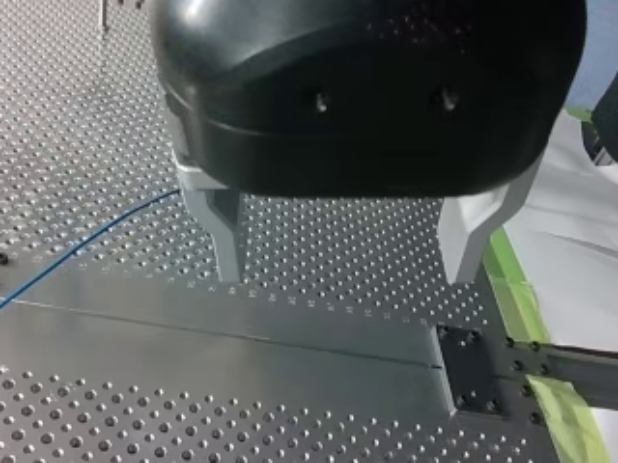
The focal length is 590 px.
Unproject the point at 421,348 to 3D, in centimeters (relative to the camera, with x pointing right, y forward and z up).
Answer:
(11.1, 57.4, -11.5)

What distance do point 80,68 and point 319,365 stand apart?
549 mm

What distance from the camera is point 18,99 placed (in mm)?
717

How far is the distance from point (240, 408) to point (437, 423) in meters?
0.174

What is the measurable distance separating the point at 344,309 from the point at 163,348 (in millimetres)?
185

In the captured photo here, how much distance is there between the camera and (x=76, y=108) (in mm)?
731

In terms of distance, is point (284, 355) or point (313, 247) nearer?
point (284, 355)

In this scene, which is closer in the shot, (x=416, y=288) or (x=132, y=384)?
(x=132, y=384)

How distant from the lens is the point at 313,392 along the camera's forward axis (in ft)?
1.648

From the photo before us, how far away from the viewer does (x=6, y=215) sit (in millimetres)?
568

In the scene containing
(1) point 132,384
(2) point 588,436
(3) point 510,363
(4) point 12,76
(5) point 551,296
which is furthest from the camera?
(4) point 12,76

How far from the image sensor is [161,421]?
0.447 m

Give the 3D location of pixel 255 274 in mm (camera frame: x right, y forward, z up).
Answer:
(-54, 593, -44)

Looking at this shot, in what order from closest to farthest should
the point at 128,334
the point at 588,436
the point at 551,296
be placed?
the point at 128,334
the point at 588,436
the point at 551,296

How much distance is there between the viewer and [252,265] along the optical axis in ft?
1.973

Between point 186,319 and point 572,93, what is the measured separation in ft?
3.488

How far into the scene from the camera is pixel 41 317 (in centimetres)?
48.9

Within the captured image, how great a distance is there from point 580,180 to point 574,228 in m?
0.180

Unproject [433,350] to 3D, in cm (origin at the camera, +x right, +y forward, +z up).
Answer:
(12.3, 57.7, -11.7)

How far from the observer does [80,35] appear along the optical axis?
87.7 cm

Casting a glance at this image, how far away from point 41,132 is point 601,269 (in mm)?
713

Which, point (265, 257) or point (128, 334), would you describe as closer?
point (128, 334)

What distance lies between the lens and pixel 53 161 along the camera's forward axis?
2.117ft
